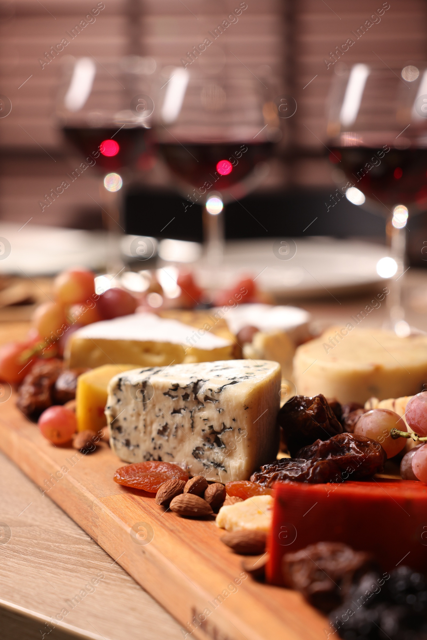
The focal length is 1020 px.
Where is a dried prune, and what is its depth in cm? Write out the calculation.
Location: (327, 461)
Opposite edges: (251, 475), (384, 451)
Span in pixels = √((384 - 251)² + (475 - 451)²) = 135 px
True span ≈ 6.6 cm
Distance = focal length × true span / span in pixels = 1020 × 6.6 / 135 = 49.9 cm
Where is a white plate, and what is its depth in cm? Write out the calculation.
Location: (297, 267)
Opposite edges: (196, 269), (388, 254)
Span in pixels = √((388 - 196)² + (269 - 254)²) = 193 px
True span ≈ 17.6 cm
Distance = focal length × true span / span in pixels = 1020 × 17.6 / 193 = 93.0 cm
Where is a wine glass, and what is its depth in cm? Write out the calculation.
Location: (108, 128)
Opposite edges: (104, 61), (114, 272)
Span in pixels = √((114 - 104)² + (272 - 61)²) = 211 px
True span ≈ 17.0 cm
Distance = focal length × true span / span in pixels = 1020 × 17.0 / 211 = 82.2 cm
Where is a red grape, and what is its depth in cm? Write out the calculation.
Location: (382, 429)
Opposite edges: (362, 414), (404, 445)
Span in pixels = √((404 - 362)² + (445 - 414)²) = 52 px
True span ≈ 2.6 cm
Distance = focal length × true span / span in pixels = 1020 × 2.6 / 52 = 51.0 cm
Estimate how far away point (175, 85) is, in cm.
77.5
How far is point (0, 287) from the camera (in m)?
0.892
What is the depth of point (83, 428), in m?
0.588
